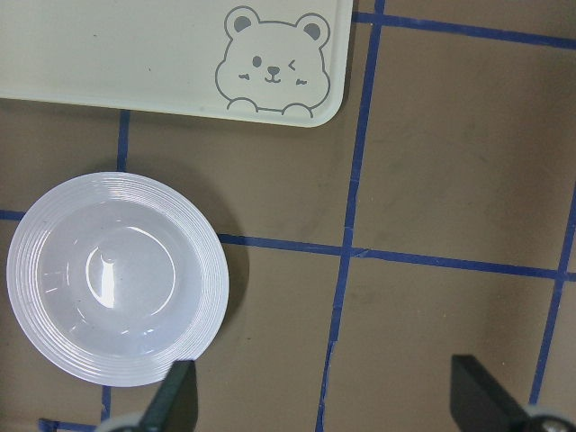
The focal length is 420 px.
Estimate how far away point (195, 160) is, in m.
0.436
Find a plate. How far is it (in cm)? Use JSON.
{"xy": [116, 278], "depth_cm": 44.6}
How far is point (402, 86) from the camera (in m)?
0.425
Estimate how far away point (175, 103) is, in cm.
42.5
